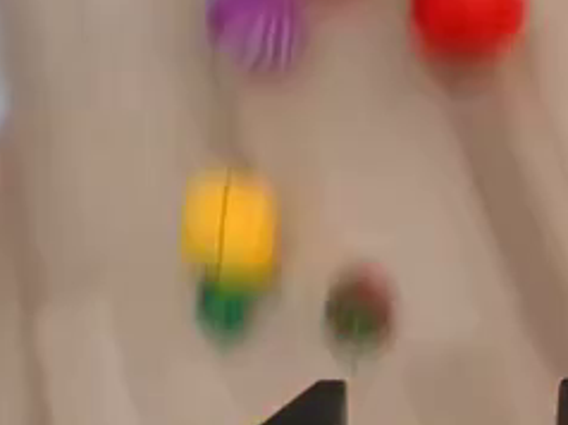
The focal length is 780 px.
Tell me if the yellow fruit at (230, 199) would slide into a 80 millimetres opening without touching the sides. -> Yes.
